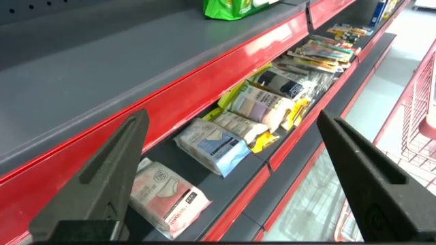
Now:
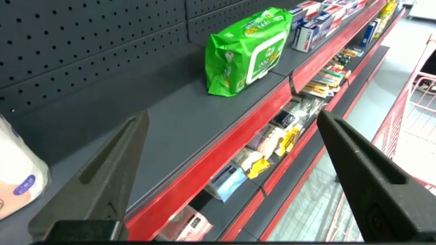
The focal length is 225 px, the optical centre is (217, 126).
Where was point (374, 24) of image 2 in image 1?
[384, 1]
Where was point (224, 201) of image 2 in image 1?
[224, 176]
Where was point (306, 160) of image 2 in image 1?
[312, 144]
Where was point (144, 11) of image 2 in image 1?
out of view
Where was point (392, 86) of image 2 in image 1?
[399, 75]
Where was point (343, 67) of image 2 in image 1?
[351, 45]
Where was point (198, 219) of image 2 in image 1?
[194, 194]
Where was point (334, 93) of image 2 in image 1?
[344, 69]
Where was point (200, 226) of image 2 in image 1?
[196, 203]
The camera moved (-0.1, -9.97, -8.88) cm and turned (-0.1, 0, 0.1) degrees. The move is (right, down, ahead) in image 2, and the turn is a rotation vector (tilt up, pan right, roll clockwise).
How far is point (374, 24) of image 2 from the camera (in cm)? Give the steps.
Same point in image 1: (384, 1)
Lens distortion: small
With the camera's turn undone = (384, 1) rotated by (0.1, 0, -0.1) degrees = (384, 0)
Disparity in y = 0 − 24 = -24 px
Pixels from centre = 0 − 126 = -126 px
Depth = (focal length × move down − pixels from centre × move ahead) / disparity = (225 × (-9.97) − (-126) × (-8.88)) / (-24) = (-2243.25 − 1118.88) / (-24) = -3362.13 / (-24) = 140.1 cm
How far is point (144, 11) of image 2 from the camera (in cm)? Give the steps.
Same point in image 1: out of view, so can't triangulate
Depth by eye ≈ 50.2 cm
